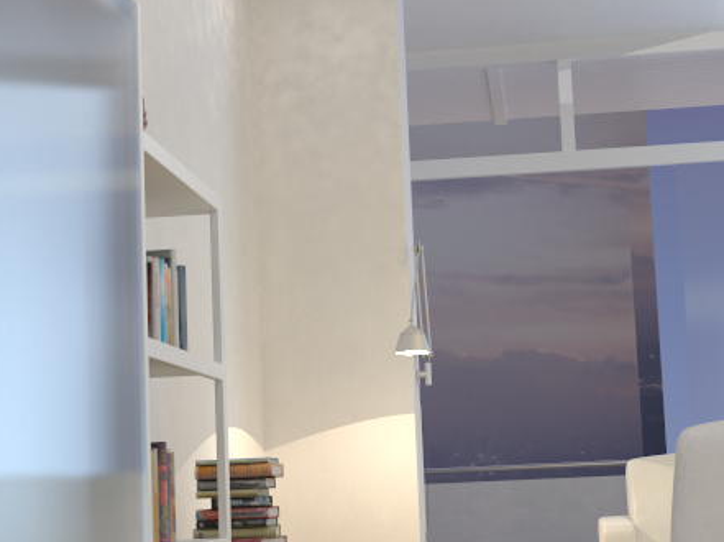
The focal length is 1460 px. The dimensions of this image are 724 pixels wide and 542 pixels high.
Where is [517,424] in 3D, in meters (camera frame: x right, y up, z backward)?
(1.63, -1.60, -15.10)

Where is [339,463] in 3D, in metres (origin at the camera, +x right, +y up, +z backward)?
(-0.11, -0.89, -6.71)

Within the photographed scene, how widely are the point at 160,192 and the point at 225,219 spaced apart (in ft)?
8.22

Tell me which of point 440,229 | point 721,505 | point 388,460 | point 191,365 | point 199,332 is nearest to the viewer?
point 721,505

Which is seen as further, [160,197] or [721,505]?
[160,197]

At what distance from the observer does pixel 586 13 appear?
352 inches

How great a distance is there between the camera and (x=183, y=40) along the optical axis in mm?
5679

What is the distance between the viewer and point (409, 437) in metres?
6.69

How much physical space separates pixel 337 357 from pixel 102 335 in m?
4.66

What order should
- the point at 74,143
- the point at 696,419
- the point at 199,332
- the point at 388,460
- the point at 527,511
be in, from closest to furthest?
the point at 74,143 → the point at 199,332 → the point at 388,460 → the point at 696,419 → the point at 527,511

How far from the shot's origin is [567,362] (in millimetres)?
15594

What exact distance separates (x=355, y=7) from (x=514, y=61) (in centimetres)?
270

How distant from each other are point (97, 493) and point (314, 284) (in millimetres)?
4781

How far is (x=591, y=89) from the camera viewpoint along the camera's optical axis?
1032 cm

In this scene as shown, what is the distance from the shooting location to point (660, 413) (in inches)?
661

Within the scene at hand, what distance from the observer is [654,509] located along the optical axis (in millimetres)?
6510

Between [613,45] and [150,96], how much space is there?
500cm

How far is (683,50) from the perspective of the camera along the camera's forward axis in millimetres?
9387

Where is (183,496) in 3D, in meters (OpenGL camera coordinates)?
(-0.64, -0.81, -5.24)

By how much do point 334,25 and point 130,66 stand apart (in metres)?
4.71

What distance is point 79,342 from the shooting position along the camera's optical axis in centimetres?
204

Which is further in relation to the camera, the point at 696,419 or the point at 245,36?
the point at 696,419

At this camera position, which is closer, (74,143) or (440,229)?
(74,143)
